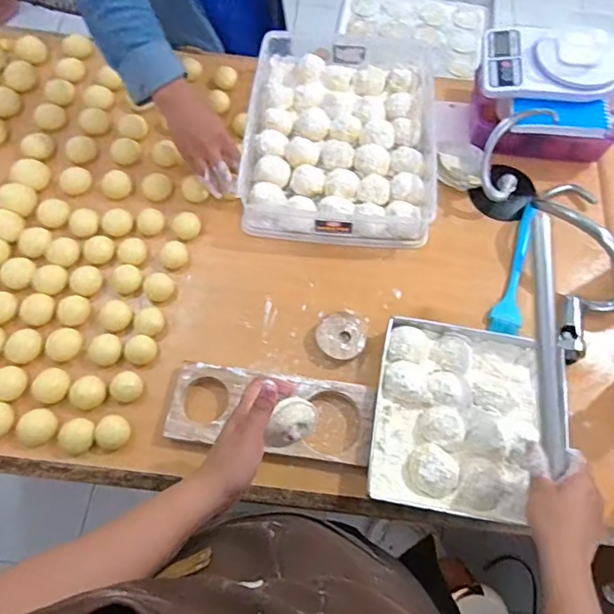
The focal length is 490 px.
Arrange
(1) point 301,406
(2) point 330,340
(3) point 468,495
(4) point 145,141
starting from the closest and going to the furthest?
(1) point 301,406, (3) point 468,495, (2) point 330,340, (4) point 145,141

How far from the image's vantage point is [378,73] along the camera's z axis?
2.692ft

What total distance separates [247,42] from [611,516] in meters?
0.977

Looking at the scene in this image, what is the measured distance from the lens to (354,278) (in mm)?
713

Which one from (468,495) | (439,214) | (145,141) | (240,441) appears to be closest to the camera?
(240,441)

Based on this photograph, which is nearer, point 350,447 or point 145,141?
point 350,447

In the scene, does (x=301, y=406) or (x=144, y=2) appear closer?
(x=301, y=406)

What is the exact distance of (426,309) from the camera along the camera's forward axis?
0.695 metres

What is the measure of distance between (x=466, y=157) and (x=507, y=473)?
1.555ft

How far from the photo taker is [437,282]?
2.331 ft

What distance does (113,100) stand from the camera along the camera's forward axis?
0.836 metres

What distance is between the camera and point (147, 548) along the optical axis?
0.396m

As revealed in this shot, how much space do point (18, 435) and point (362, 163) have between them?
60.0cm

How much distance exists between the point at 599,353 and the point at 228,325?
51.8 centimetres

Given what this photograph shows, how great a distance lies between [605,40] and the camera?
0.653 m

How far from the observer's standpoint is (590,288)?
2.270 ft

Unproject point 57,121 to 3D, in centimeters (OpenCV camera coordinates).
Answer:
(-41.1, -30.6, 83.1)

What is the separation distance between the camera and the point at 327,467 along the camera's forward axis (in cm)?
60.9

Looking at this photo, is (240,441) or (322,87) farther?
(322,87)

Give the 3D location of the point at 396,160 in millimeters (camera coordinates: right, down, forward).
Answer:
(142, -230, 760)

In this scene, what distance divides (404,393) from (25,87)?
80.8cm

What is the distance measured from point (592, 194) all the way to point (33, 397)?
2.797 ft

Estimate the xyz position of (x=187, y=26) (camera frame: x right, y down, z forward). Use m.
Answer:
(-0.212, -0.498, 0.879)
